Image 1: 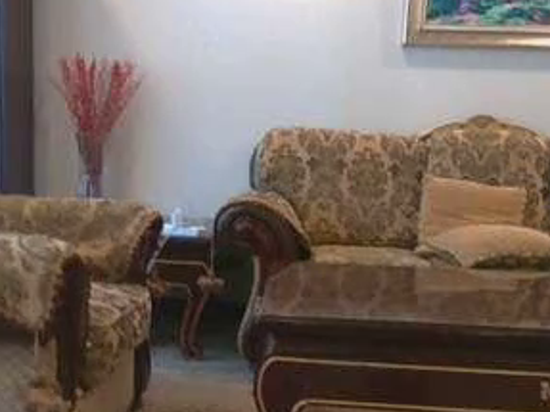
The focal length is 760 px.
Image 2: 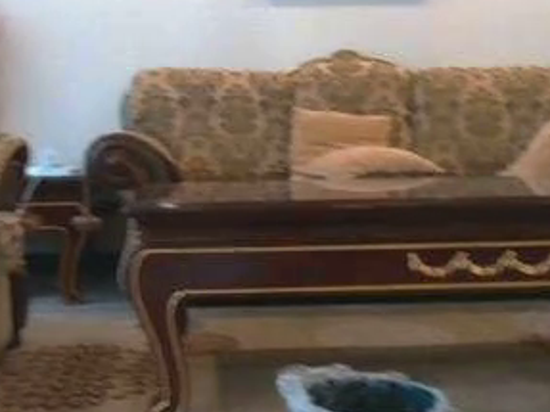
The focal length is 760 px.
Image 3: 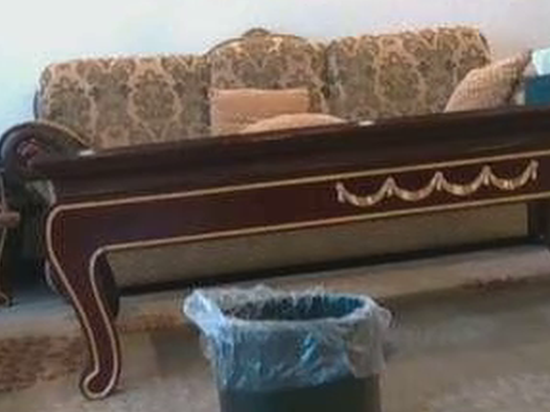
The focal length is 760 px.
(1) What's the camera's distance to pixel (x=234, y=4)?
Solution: about 3.72 m
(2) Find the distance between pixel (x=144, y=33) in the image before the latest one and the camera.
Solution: about 3.67 m
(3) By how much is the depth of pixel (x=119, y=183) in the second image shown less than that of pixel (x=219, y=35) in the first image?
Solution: 0.95 m
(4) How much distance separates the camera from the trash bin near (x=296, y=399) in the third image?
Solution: about 0.92 m
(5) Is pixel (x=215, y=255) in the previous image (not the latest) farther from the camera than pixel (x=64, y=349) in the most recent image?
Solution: no
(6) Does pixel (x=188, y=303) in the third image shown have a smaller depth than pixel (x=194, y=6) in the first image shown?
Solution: yes
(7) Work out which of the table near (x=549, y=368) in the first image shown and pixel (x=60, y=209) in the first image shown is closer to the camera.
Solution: the table near (x=549, y=368) in the first image shown
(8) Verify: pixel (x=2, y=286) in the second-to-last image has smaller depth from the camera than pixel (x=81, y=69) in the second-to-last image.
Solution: yes
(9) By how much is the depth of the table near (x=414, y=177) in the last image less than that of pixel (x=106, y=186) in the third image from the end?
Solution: 2.06 m
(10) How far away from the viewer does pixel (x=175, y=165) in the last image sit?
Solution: about 1.54 m
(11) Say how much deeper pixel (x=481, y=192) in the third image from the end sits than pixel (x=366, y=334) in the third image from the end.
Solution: about 1.76 m
